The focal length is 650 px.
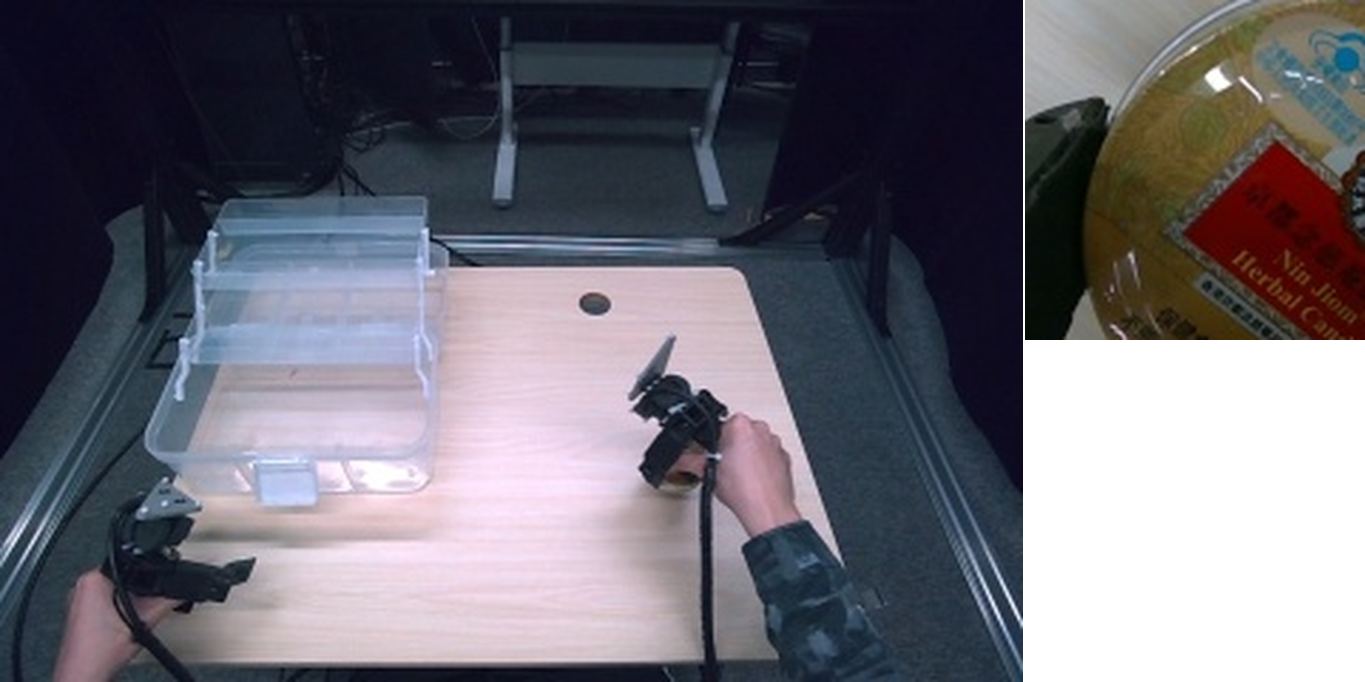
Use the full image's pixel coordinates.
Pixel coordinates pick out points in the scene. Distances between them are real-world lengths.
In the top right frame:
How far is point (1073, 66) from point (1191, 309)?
0.078 m

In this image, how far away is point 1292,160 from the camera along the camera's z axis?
0.070 m

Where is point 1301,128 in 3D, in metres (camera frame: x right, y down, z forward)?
(0.012, -0.004, 0.068)

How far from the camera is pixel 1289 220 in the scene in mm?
72

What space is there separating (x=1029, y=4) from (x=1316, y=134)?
0.089 metres

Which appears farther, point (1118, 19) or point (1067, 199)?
point (1118, 19)

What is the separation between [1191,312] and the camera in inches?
3.08

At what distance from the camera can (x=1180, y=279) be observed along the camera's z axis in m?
0.077

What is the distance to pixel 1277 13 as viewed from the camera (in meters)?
0.064

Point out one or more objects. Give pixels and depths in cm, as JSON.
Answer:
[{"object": "round gold tin", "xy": [1351, 223], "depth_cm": 7.1}]

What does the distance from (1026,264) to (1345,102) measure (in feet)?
0.124

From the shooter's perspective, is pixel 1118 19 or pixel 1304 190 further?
pixel 1118 19

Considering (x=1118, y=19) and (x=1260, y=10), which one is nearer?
(x=1260, y=10)

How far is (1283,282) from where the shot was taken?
0.247 feet

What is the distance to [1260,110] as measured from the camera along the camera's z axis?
68mm

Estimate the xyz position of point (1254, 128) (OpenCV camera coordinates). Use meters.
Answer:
(0.007, -0.005, 0.069)

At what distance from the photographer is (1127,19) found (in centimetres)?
13.8

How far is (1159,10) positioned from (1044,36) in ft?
0.082
